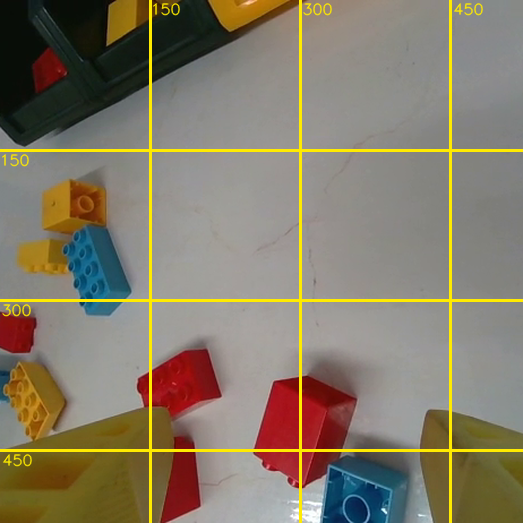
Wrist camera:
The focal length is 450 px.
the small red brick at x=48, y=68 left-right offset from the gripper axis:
left by 0.216 meters
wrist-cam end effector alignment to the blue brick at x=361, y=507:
right by 0.030 meters, down by 0.113 meters
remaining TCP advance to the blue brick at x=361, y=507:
0.062 meters
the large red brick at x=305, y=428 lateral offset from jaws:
right by 0.004 meters
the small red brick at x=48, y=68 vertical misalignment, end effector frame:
up by 0.058 meters
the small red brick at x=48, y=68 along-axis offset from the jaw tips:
0.349 meters
